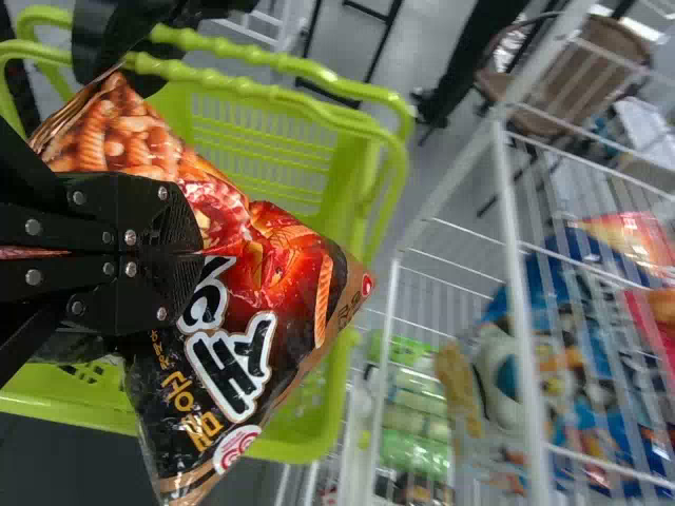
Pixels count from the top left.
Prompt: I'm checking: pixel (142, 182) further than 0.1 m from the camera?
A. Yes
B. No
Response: A

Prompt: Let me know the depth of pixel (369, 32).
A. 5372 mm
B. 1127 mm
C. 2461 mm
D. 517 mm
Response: C

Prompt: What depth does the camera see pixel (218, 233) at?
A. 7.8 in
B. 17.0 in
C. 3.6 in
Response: A

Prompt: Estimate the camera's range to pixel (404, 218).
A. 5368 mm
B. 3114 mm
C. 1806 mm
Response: C

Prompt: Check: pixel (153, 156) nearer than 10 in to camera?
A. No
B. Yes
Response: B

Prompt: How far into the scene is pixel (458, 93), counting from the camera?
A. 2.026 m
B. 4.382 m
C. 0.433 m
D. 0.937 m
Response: A

